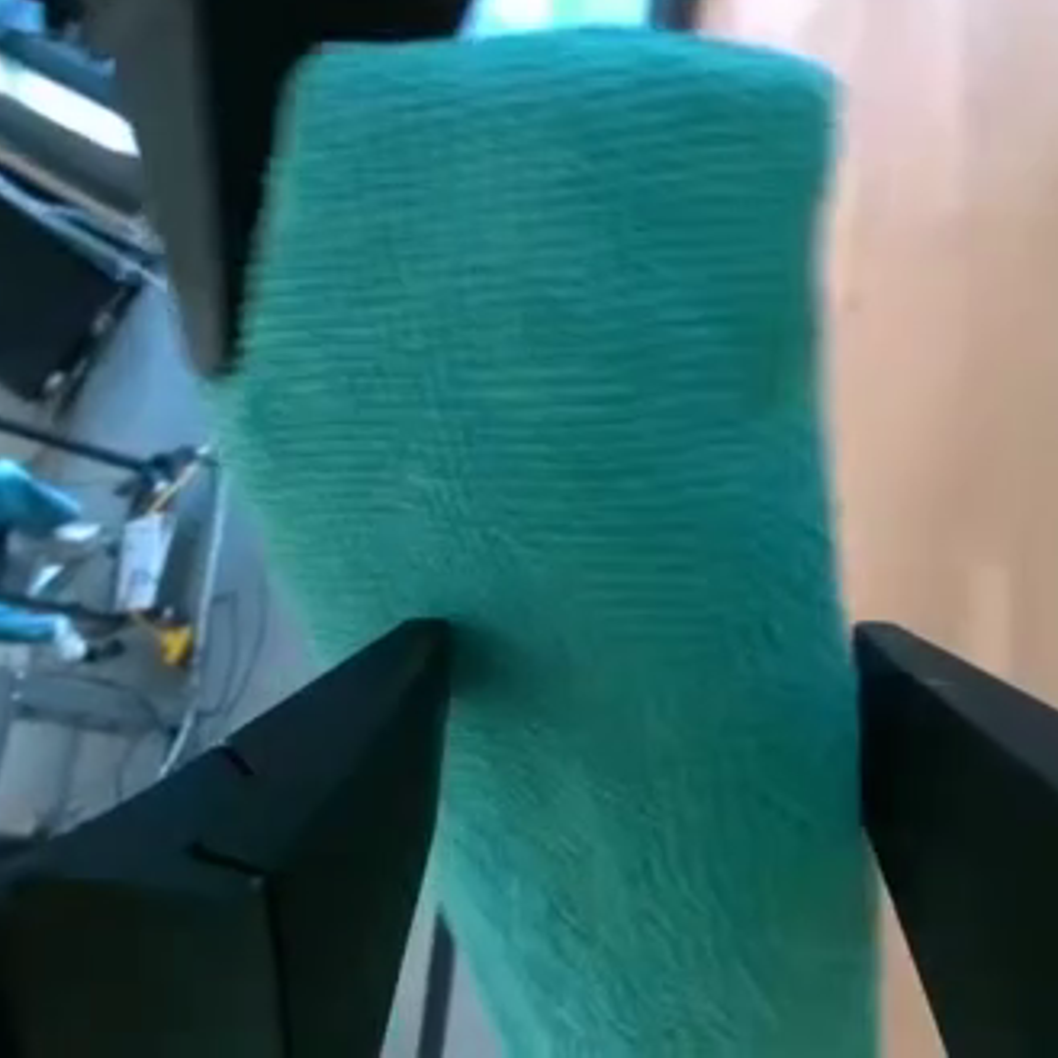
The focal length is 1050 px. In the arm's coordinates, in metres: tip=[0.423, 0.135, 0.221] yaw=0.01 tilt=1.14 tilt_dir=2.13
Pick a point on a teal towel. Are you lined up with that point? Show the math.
Teal towel: at (522, 397)
Going straight down, the gripper lands at: (659, 670)
Error right in the image ~ 0.008 m (measured parallel to the ground, though from here the point appears left of the landing spot)
Error up in the image ~ 0.018 m
Image right, in the arm's axes = (cos(yaw), sin(yaw)) = (cos(0.01), sin(0.01)) = (1.000, 0.010)
Image up, in the arm's axes = (-sin(yaw), cos(yaw)) = (-0.010, 1.000)
Move = error right * image right + error up * image up = 0.008 * (1.000, 0.010) + 0.018 * (-0.010, 1.000) = (0.008, 0.018) m
Goal = tip + move = (0.423, 0.135) + (0.008, 0.018) = (0.431, 0.153) m
Length of the move = sqrt(0.008**2 + 0.018**2) = 0.01970 m
Lined up (within 0.02 m)? 0.01970 < 0.02, so yes
